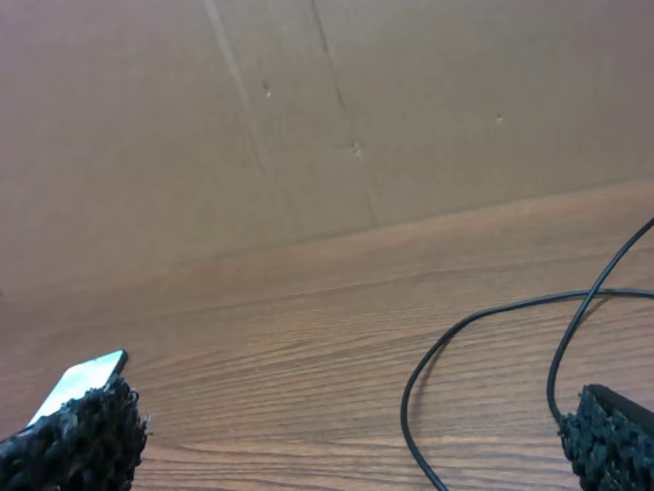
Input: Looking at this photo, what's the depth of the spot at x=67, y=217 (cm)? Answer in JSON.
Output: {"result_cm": 81.8}
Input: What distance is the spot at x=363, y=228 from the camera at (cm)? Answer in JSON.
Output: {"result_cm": 66.5}
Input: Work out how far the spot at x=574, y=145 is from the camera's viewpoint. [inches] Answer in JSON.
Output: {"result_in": 20.9}
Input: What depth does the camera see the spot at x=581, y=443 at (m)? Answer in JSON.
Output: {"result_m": 0.090}
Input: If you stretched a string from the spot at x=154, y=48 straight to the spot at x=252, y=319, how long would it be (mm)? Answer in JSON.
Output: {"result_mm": 405}
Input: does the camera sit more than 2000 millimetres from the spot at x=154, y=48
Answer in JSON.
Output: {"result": false}
